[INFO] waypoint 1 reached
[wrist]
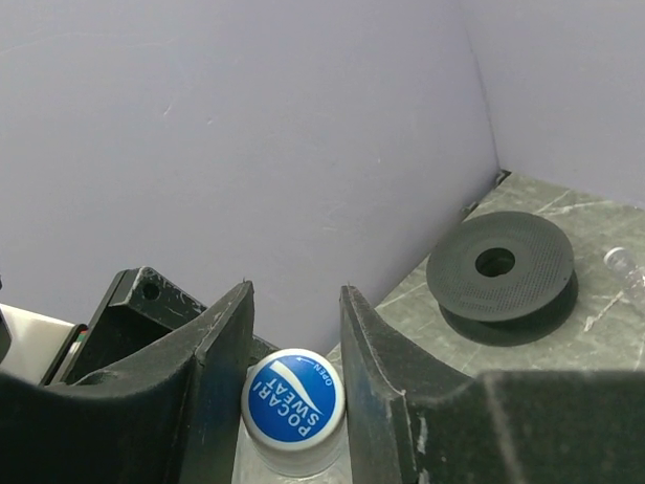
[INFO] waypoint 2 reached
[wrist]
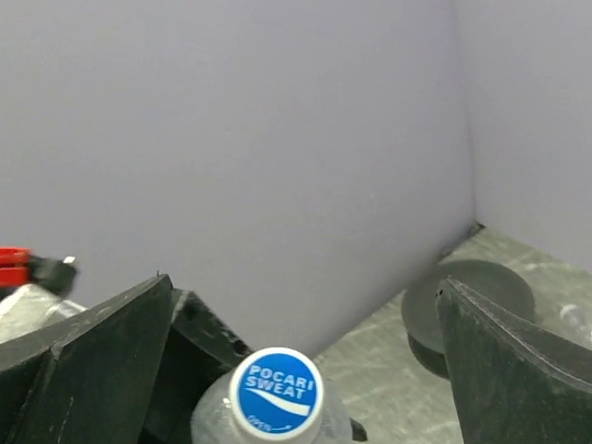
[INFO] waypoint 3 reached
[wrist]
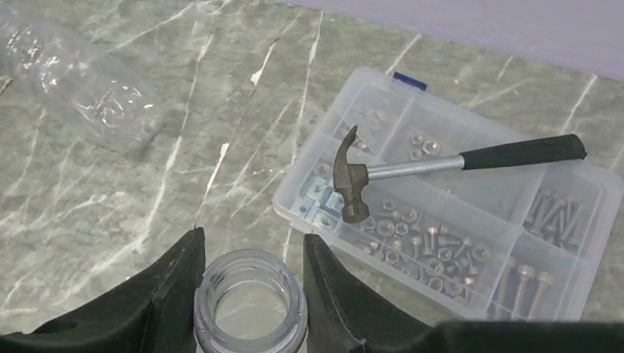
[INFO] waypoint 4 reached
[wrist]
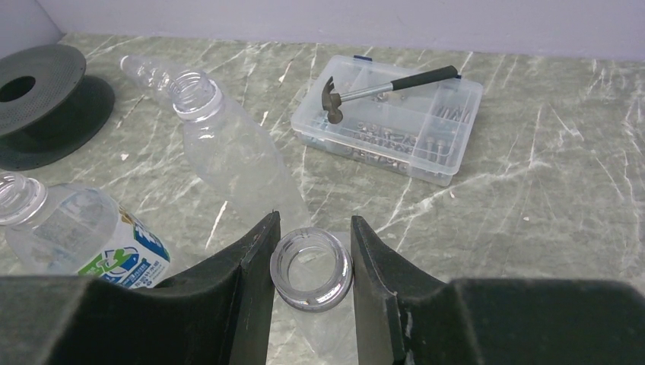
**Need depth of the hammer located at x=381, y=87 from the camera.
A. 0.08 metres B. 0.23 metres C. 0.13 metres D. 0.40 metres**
D. 0.40 metres

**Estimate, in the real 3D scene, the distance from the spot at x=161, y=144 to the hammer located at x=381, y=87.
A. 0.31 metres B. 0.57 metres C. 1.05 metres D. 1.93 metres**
A. 0.31 metres

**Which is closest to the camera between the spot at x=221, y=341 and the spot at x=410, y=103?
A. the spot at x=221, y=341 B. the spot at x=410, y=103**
A. the spot at x=221, y=341

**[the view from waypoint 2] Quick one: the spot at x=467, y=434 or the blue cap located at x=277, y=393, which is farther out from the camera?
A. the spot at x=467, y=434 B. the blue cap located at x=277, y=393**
B. the blue cap located at x=277, y=393

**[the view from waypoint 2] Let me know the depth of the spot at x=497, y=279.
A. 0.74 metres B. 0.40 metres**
A. 0.74 metres

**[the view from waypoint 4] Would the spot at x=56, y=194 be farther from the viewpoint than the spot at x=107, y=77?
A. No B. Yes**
A. No

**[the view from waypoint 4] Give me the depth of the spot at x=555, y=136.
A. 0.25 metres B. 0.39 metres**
B. 0.39 metres

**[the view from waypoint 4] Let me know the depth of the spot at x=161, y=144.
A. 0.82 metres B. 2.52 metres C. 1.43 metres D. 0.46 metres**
D. 0.46 metres

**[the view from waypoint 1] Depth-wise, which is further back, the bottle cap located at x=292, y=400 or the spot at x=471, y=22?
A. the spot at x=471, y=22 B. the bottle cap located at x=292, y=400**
A. the spot at x=471, y=22

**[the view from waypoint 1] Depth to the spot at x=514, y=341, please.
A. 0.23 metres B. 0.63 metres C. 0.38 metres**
B. 0.63 metres

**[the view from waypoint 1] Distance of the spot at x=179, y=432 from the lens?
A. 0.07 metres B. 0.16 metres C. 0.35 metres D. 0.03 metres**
A. 0.07 metres

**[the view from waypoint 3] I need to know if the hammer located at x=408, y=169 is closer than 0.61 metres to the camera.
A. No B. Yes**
B. Yes

